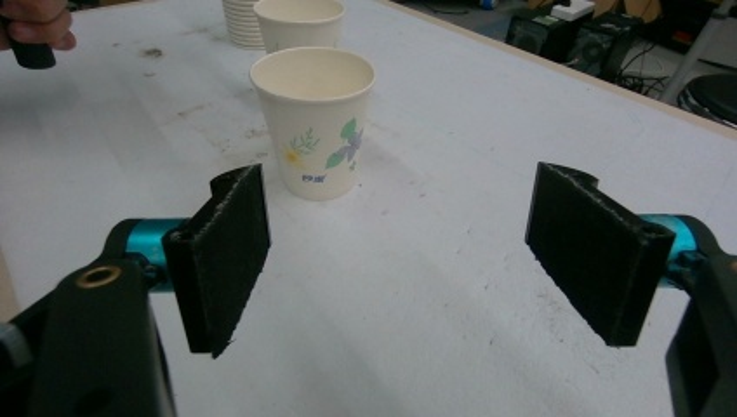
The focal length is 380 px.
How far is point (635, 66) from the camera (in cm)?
182.0
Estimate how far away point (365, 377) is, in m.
0.18
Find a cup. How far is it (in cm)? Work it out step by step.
Pixel: (313, 82)
Edges: (303, 47), (347, 190)
Size in pixels = √((347 - 303)² + (190 - 47)²) = 150 px
Real size ≈ 9.6 cm
Depth = focal length · real size / size in pixels = 380 · 9.6 / 150 = 24.3 cm
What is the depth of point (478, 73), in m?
0.41
